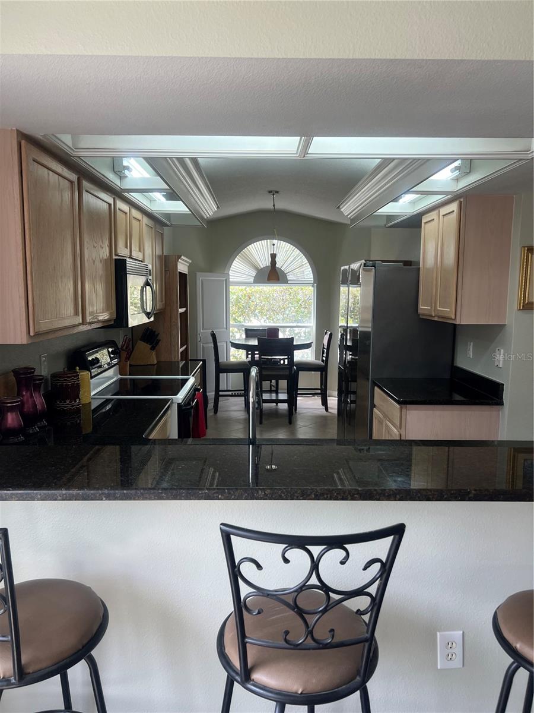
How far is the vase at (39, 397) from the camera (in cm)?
262.7
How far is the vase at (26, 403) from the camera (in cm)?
247.9
